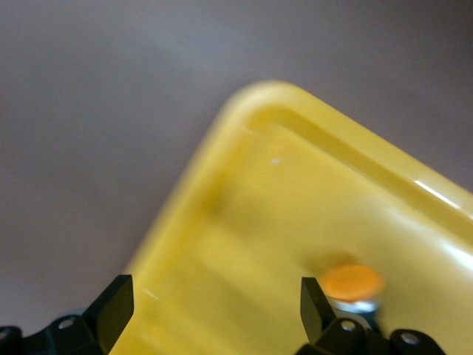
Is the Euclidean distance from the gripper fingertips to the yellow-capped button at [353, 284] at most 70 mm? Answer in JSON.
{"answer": false}
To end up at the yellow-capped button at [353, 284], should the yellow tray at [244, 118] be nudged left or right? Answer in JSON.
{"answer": "right"}
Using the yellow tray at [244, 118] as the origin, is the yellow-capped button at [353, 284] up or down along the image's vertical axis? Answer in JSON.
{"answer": "down"}
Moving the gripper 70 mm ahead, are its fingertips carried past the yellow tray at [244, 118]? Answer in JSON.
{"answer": true}
